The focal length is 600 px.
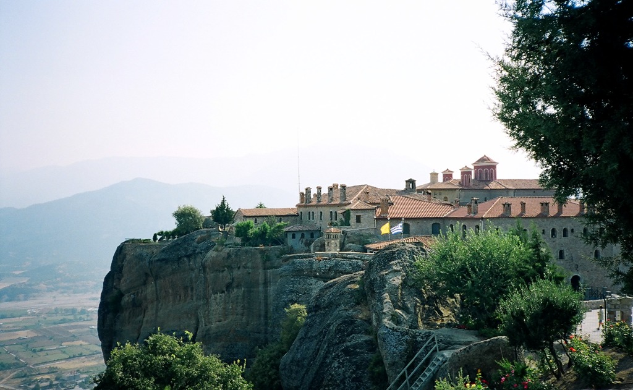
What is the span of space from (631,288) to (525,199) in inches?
1523

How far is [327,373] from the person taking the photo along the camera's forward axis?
1035 inches

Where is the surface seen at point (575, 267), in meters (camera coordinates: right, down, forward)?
(20.48, 5.76, 47.56)

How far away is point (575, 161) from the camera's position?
46.3 feet

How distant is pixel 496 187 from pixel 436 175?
29.3 feet

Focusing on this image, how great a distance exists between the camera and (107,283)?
2938 inches

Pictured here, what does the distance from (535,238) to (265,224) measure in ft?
123

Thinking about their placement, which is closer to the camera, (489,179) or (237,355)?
(237,355)

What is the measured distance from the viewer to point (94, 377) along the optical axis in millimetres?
25484

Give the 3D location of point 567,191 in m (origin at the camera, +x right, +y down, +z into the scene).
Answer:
(6.08, -0.09, 14.61)

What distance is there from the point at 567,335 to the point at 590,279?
100ft

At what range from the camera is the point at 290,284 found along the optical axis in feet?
171

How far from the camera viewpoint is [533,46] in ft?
47.9

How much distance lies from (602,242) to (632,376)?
5232 mm

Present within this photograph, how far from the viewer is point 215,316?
5828cm

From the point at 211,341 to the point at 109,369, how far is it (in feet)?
109

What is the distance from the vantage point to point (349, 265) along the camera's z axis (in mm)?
48875

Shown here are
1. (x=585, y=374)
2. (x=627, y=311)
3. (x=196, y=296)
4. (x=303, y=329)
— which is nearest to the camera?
(x=585, y=374)

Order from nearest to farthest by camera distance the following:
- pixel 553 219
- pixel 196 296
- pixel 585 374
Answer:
pixel 585 374
pixel 553 219
pixel 196 296

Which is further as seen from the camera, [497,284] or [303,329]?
[303,329]

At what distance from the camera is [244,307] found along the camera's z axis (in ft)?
188

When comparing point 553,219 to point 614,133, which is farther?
point 553,219

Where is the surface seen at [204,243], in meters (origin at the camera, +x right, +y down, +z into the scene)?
(-12.09, 5.29, 65.25)
